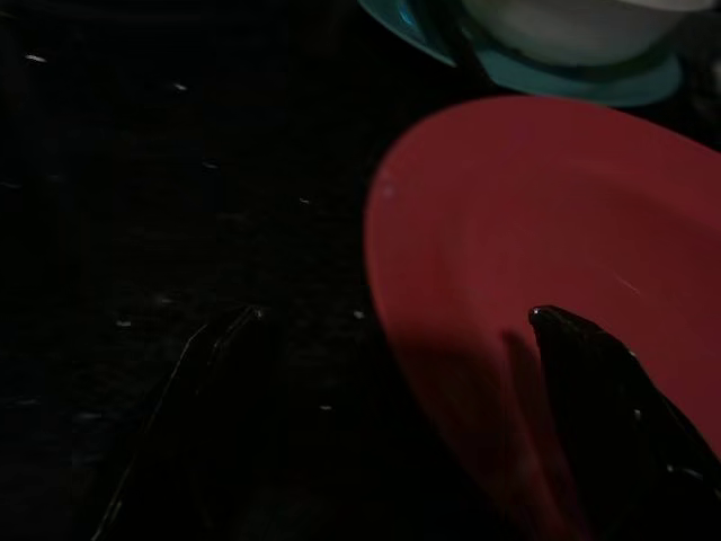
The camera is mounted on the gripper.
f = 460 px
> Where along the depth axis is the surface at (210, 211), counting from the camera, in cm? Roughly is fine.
16 cm
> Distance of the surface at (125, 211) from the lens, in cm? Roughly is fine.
15 cm
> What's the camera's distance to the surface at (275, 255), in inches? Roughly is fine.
6 in
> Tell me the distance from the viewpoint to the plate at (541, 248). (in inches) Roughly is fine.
7 in
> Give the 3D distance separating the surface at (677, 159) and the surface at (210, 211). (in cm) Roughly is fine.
21 cm
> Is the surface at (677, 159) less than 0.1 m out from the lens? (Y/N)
N
